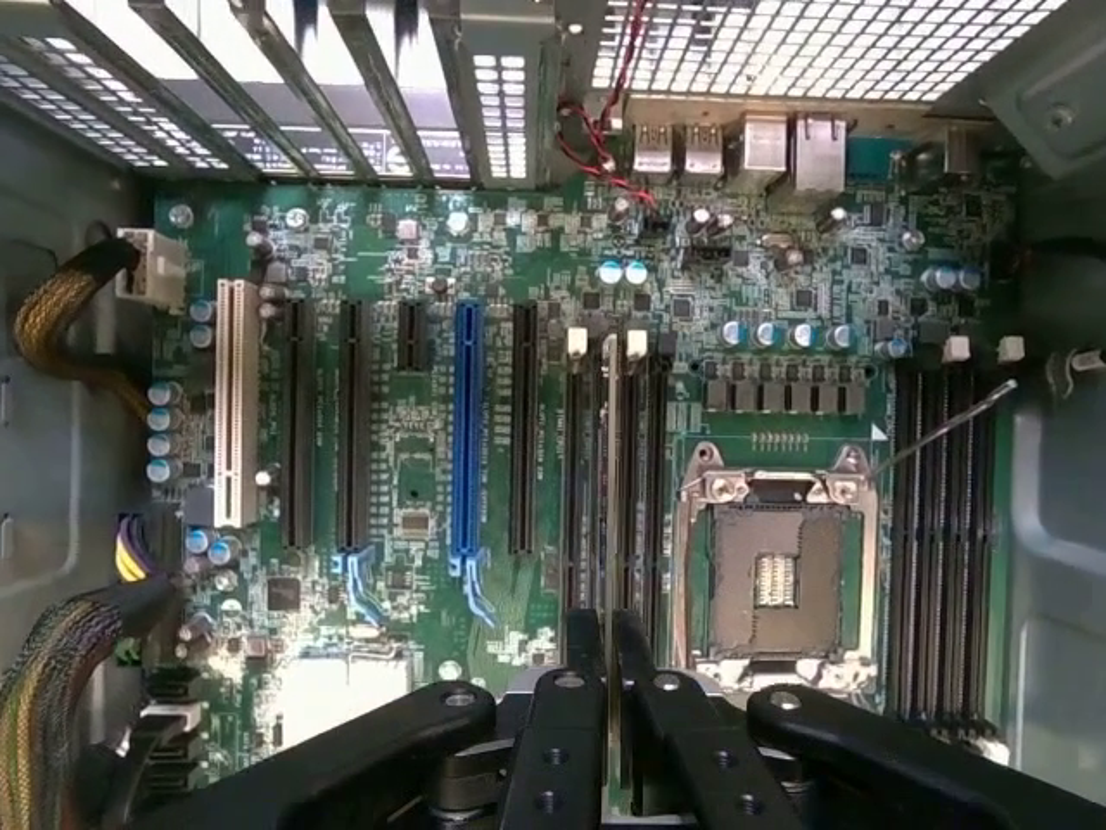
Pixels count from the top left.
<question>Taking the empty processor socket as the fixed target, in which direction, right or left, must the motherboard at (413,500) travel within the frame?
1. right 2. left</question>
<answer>1</answer>
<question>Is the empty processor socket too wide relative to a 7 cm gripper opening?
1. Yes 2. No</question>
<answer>2</answer>
